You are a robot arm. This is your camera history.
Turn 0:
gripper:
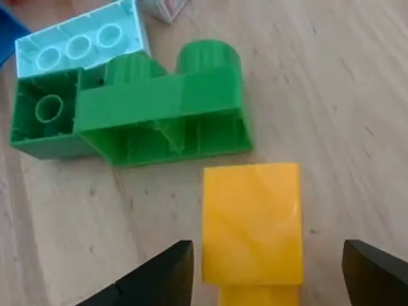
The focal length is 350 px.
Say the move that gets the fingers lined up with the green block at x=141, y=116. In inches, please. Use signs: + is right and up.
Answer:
(-1.7, 1.5)
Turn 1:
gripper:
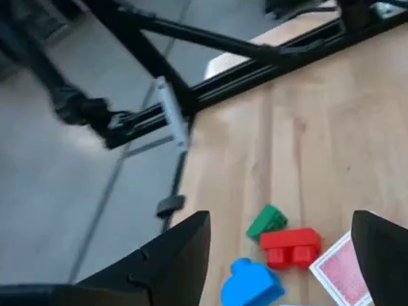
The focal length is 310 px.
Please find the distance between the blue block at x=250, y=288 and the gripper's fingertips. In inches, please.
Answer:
9.9
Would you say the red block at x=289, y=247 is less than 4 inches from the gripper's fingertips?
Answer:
Nope
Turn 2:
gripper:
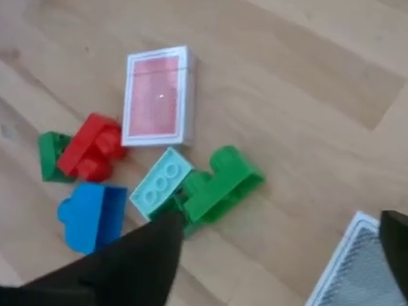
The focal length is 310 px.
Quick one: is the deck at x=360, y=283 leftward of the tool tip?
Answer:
Nope
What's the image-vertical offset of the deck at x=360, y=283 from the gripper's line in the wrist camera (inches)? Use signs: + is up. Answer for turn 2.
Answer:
-3.7
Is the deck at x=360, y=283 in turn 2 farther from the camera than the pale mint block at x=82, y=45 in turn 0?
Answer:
Yep
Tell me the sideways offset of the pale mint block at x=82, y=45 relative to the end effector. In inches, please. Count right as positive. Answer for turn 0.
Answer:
-3.2
